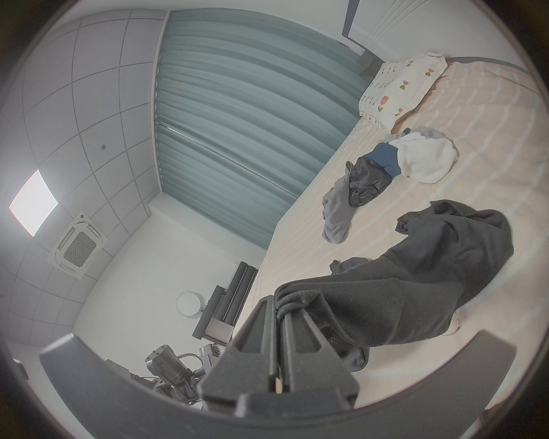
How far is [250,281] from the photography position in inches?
108.56

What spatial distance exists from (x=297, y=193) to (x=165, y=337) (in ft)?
10.989

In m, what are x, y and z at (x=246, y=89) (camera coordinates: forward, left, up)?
(1.196, 0.281, 1.341)

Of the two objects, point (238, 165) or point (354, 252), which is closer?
point (354, 252)

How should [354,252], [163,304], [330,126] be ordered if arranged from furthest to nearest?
1. [163,304]
2. [330,126]
3. [354,252]

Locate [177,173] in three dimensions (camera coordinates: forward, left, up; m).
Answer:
(2.347, 1.766, 0.851)

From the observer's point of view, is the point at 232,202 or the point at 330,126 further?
the point at 232,202

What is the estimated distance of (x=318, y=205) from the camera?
3.014 ft

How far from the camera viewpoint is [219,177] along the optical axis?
2.150 metres

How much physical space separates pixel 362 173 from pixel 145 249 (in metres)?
3.701

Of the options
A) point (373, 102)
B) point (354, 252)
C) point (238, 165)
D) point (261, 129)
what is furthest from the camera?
point (238, 165)

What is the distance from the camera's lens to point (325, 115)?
1205mm

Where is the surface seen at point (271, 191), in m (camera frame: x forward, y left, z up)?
(2.060, 0.039, 0.401)

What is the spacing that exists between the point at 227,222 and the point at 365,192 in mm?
2787

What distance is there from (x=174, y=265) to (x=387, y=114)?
11.682 ft

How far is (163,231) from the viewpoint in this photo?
2.818 meters

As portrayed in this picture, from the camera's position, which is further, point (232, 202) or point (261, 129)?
point (232, 202)

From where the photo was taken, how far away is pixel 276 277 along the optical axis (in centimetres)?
93.5

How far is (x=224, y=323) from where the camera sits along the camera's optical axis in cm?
216.4

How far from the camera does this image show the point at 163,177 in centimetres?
256.0

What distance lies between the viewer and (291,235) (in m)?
1.118

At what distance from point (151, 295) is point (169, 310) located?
1.445 feet

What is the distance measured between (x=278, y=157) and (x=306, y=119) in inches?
21.56
